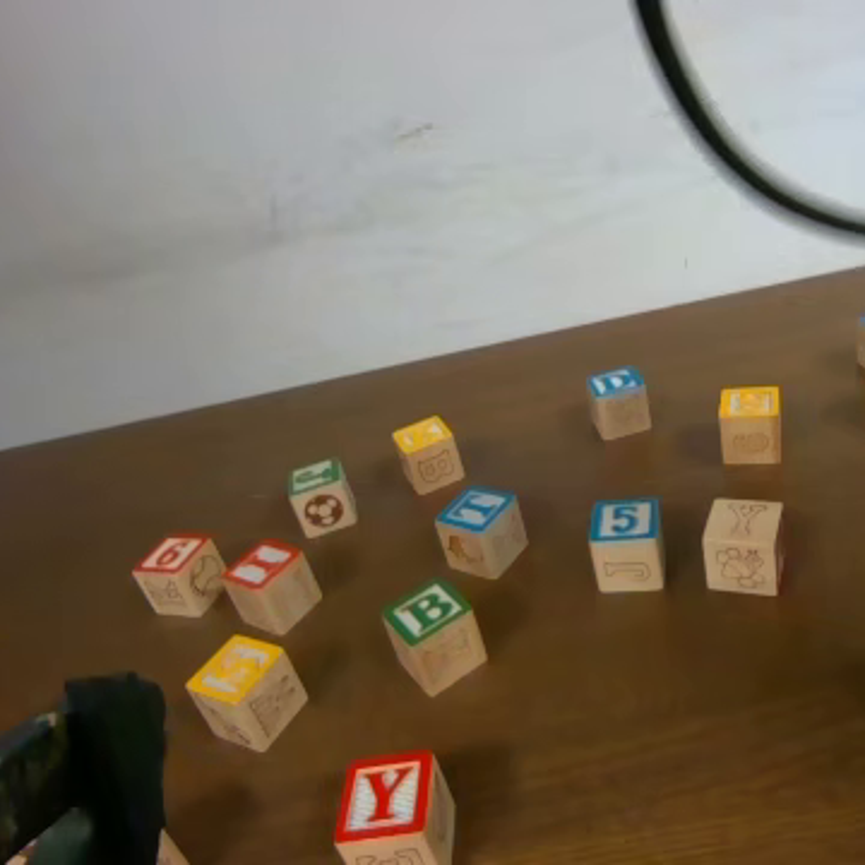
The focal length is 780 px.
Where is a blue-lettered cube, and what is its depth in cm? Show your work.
Position in the image: (481, 527)
Opposite edges: (438, 533), (525, 533)
Apparent span = 525 - 438 = 87 px
Real span: about 4.2 cm
Depth = focal length * real span / apparent span = 780 * 4.2 / 87 = 37.7 cm
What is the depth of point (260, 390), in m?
0.626
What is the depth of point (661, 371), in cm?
53.0
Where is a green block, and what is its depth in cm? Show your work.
Position in the image: (433, 609)
Opposite edges: (396, 630), (456, 592)
Apparent span = sqrt((456 - 396)^2 + (630 - 592)^2) = 71 px
Real span: about 2.9 cm
Depth = focal length * real span / apparent span = 780 * 2.9 / 71 = 31.9 cm
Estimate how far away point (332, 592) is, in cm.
39.6
